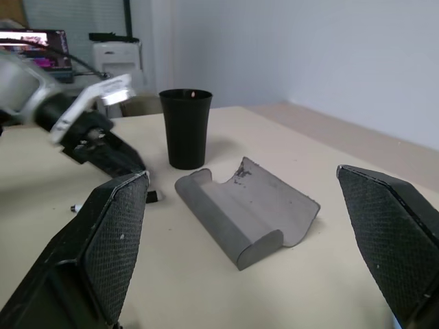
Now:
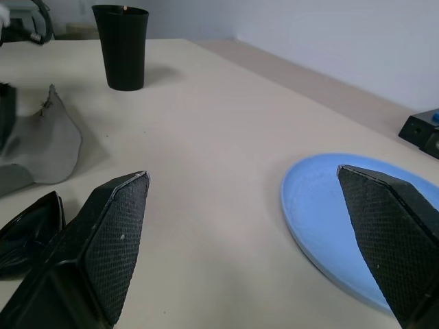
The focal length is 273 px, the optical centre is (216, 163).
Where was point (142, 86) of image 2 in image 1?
[202, 164]
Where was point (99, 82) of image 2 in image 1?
[160, 159]
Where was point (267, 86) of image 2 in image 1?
[333, 155]
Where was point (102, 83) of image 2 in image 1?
[163, 162]
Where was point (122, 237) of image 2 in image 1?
on the gripper
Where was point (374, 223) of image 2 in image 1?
on the gripper
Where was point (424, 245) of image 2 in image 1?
on the gripper
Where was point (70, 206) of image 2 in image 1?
[130, 326]
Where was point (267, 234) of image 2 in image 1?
out of view
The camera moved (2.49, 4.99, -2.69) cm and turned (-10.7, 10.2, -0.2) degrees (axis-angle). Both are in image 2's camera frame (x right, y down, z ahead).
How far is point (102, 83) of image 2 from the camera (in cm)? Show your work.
Same point in image 1: (163, 162)
Lens distortion: small
Without the rotation = (163, 162) rotated by (10.7, -10.2, 0.2) degrees = (109, 109)
Shift in y = 109 - 83 = 26 px
Pixels from centre = 109 - 163 = -54 px
Depth = (focal length * move down - pixels from centre * move ahead) / shift = (273 * 4.99 - (-54) * (-2.69)) / 26 = (1362.27 - 145.26) / 26 = 1217.01 / 26 = 46.8 cm
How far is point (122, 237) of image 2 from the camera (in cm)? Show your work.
Same point in image 1: it moves with the camera, so can't triangulate
Depth: about 7.3 cm
